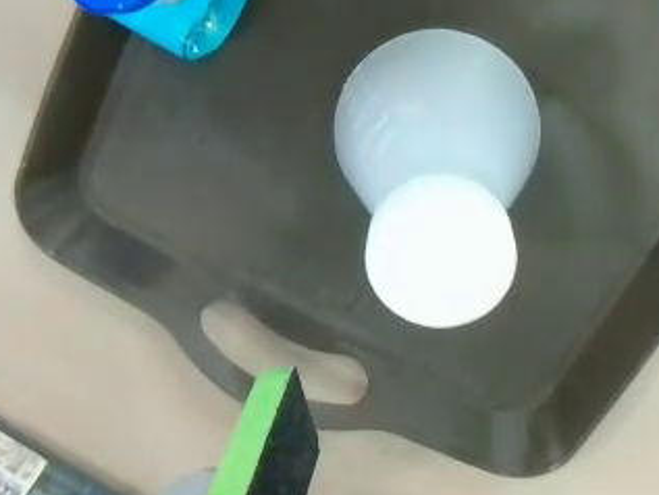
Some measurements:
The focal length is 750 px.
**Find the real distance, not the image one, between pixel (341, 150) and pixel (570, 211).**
about 10.7 cm

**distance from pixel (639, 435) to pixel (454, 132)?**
about 23.8 cm

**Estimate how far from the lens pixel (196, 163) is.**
about 33.5 cm

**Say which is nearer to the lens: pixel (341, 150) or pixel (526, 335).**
pixel (341, 150)

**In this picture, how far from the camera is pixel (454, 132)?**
about 22.0 cm

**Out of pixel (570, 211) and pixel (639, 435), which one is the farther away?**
pixel (639, 435)

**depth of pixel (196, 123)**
about 32.8 cm

